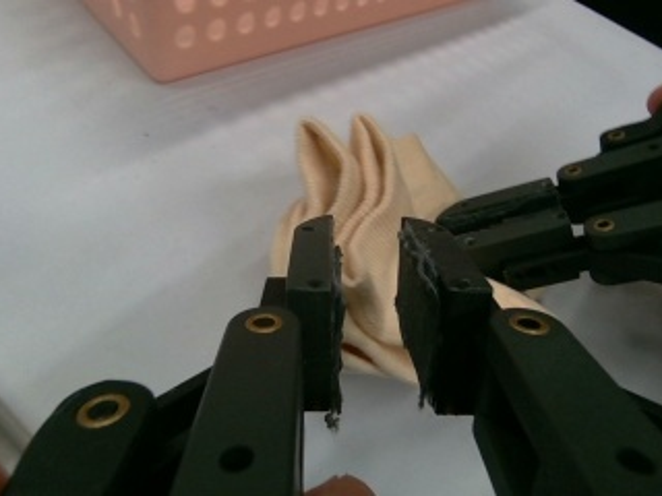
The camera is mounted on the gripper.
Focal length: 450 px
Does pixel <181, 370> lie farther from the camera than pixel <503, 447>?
Yes.
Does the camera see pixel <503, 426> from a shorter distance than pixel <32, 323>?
Yes.
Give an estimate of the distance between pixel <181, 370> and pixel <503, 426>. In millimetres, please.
Looks like 94 mm.
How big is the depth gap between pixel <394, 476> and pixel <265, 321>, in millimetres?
The gap is 55 mm.
